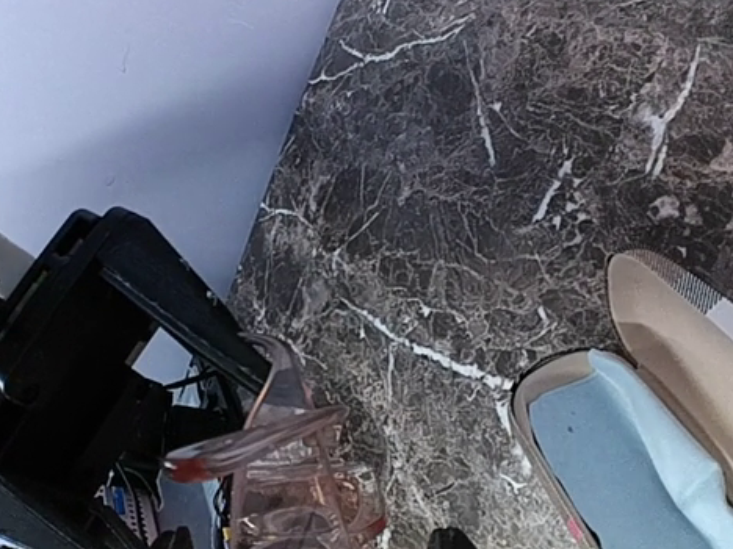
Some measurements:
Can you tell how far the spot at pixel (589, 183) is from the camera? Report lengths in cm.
25.6 centimetres
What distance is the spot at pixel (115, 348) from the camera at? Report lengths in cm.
16.6 centimetres
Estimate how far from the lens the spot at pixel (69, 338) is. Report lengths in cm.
14.7 centimetres
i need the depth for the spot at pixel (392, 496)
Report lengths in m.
0.323 metres
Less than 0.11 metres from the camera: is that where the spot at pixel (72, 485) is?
no
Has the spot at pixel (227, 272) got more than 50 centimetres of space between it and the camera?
yes
